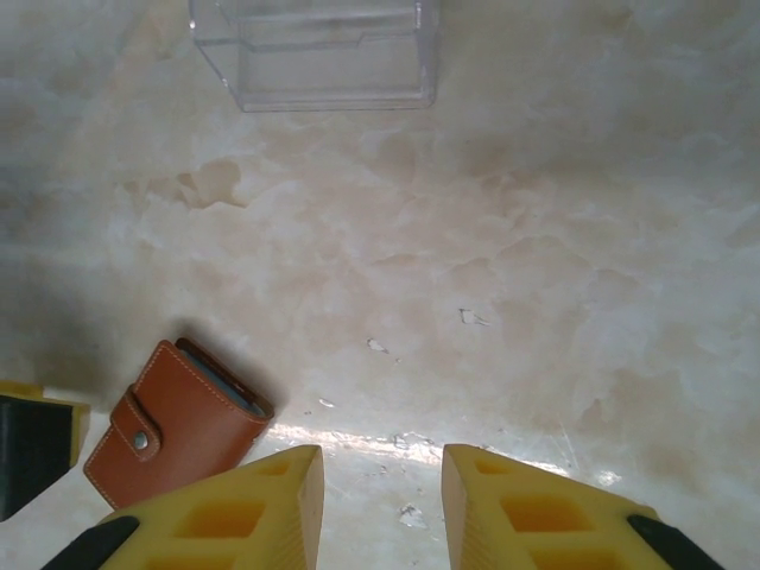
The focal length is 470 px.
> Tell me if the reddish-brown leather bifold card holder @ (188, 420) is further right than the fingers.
Nope.
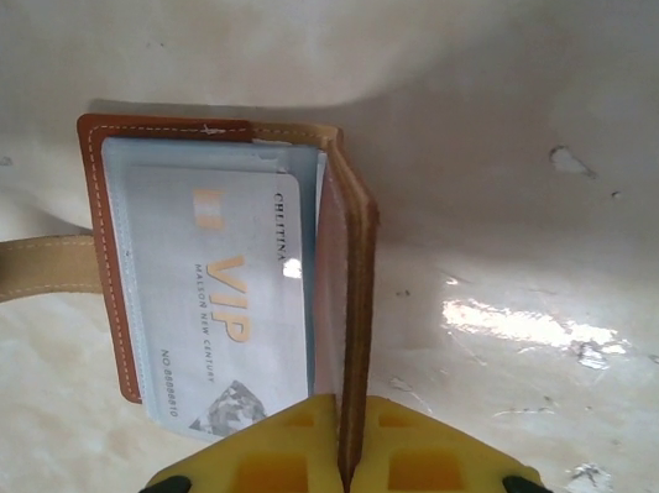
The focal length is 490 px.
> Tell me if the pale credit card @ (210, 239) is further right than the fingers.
Nope.
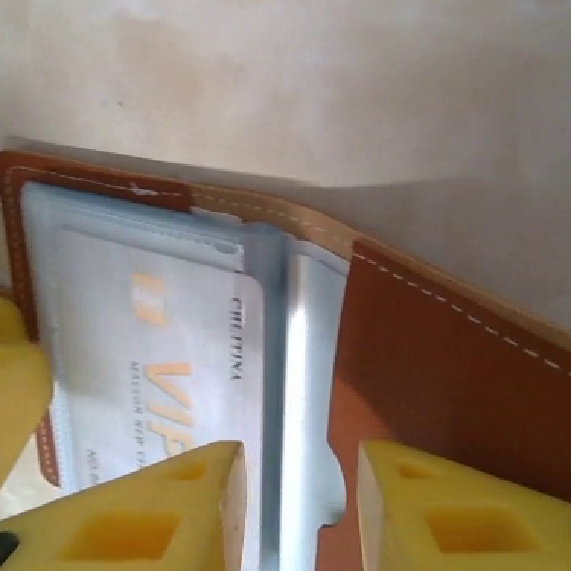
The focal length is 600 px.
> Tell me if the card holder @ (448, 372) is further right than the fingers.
Yep.
